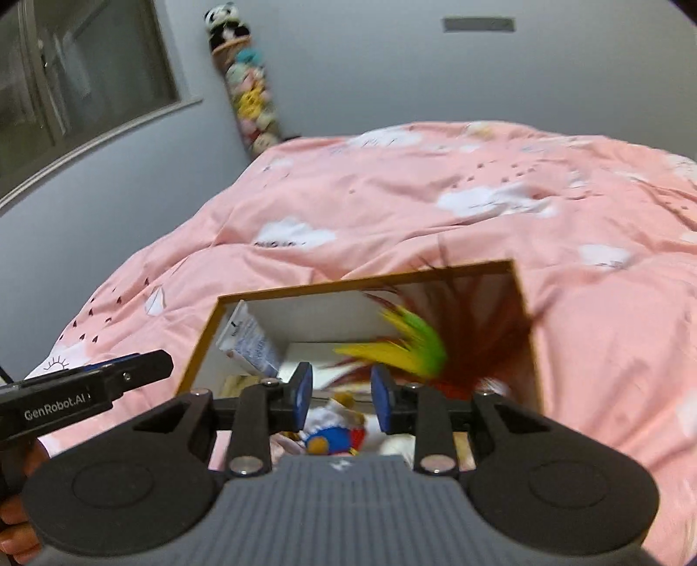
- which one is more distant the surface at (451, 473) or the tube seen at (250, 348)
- The tube seen at (250, 348)
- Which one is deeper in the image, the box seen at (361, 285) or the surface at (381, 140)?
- The surface at (381, 140)
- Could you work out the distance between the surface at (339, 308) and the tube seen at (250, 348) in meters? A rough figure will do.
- 0.10 metres
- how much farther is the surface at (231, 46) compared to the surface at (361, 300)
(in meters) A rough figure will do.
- 1.28 metres
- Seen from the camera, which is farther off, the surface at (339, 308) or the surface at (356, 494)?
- The surface at (339, 308)
